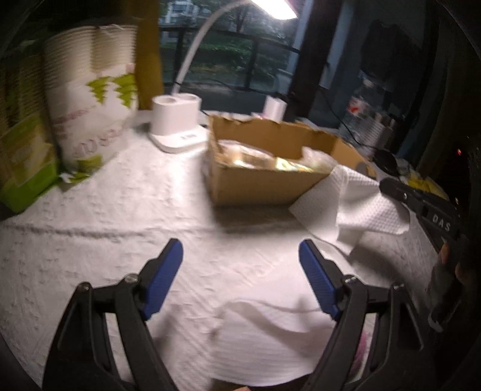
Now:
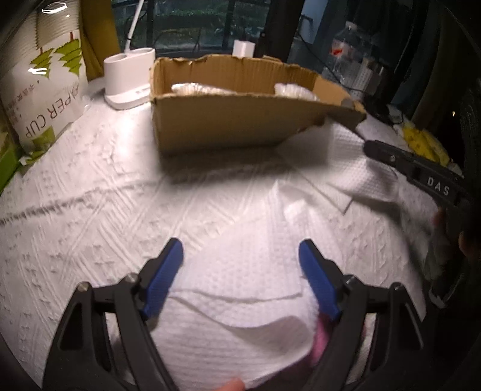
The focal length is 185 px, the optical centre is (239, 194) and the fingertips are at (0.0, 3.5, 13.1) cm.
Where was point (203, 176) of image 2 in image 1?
[249, 228]
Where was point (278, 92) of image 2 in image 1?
[306, 156]
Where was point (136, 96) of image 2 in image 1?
[182, 142]
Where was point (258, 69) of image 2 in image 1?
[290, 133]
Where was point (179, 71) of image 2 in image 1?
[226, 129]
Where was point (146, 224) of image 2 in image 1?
[206, 263]
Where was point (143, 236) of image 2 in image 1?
[204, 272]
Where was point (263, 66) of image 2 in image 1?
[295, 130]
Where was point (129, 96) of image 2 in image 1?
[176, 140]
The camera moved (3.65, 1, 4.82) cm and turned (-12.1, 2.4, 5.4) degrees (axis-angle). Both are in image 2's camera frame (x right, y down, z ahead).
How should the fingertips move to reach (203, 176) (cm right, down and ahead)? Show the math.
In image 1: (249, 228)
Lens distortion: small
Corrected for the turn = (249, 228) rotated by (12.1, -2.4, -5.4) degrees = (242, 188)
Disparity in x = 242 - 203 = 39 px
Pixels from centre = 242 - 239 = 3 px
Depth = (focal length * move right - pixels from centre * move ahead) / disparity = (185 * 3.65 - 3 * 4.82) / 39 = (675.25 - 14.46) / 39 = 660.79 / 39 = 16.9 cm
Right of the camera = (x - centre x) * depth / focal length = (203 - 239) * 16.9 / 185 = -3.3 cm
Down from the camera = (y - centre y) * depth / focal length = (176 - 194) * 16.9 / 185 = -1.6 cm
From the fingertips = (right, down, depth) - fingertips = (-3.3, -1.6, 16.9) - (0.0, 3.5, 13.1) = (-3.3, -5.1, 3.8) cm
Between the fingers? no
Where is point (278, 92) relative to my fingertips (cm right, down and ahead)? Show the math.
In image 1: (306, 156)
Lens distortion: large, but it has little effect on this depth
Corrected for the turn = (306, 156) rotated by (12.1, -2.4, -5.4) degrees = (296, 107)
Disparity in x = 296 - 278 = 18 px
Pixels from centre = 296 - 239 = 57 px
Depth = (focal length * move right - pixels from centre * move ahead) / disparity = (185 * 3.65 - 57 * 4.82) / 18 = (675.25 - 274.74) / 18 = 400.51 / 18 = 22.3 cm
Right of the camera: about 5.4 cm
Down from the camera: about -14.0 cm
From the fingertips = (right, down, depth) - fingertips = (5.4, -14.0, 22.3) - (0.0, 3.5, 13.1) = (5.4, -17.5, 9.2) cm
Between the fingers? no
